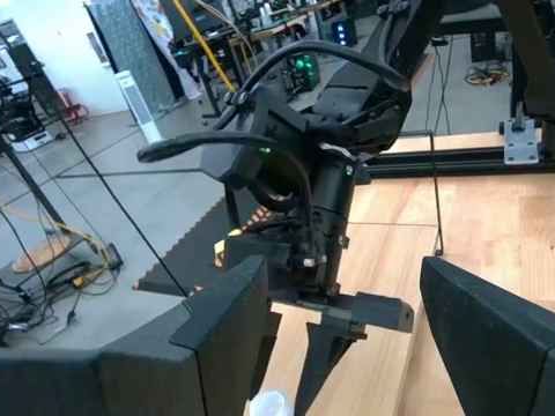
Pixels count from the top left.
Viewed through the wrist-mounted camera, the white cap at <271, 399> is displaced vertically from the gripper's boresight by 18 centimeters down.
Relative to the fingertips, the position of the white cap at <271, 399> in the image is lower.
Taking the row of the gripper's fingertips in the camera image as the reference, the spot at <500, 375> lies below it.
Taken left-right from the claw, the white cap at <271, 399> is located 4 centimeters left.
